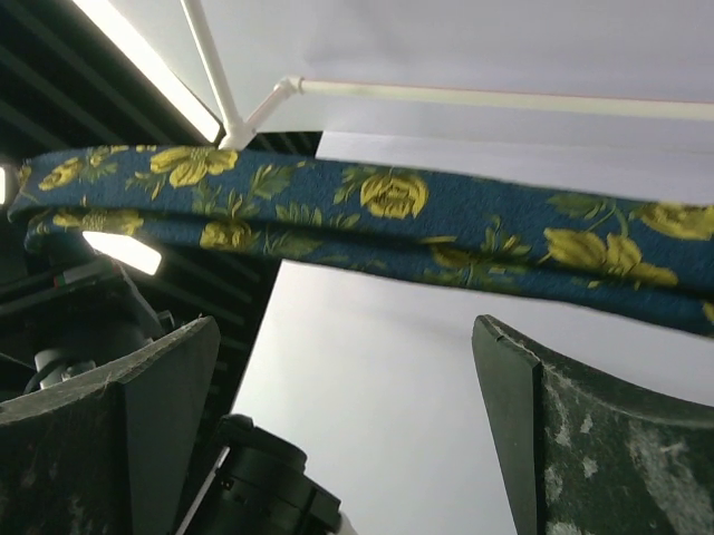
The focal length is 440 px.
Estimate depth: the surface at [192, 271]. In millimetres, please. Answer in JSON.
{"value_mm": 2016}

Estimate depth: the surface at [661, 496]. In millimetres, please. Answer in JSON.
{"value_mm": 58}

Estimate depth: the surface at [608, 187]. In millimetres, please. Answer in JSON.
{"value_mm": 832}

Estimate depth: the surface at [437, 447]. In millimetres, please. Answer in JSON.
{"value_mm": 773}

Estimate depth: the surface at [220, 480]. In millimetres, please. Answer in JSON.
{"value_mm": 227}

Estimate depth: the surface at [155, 123]. In millimetres, please. Answer in JSON.
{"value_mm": 1728}

Is the surface at [143, 437] less than 68 mm out from the lens? Answer in JSON.
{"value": false}

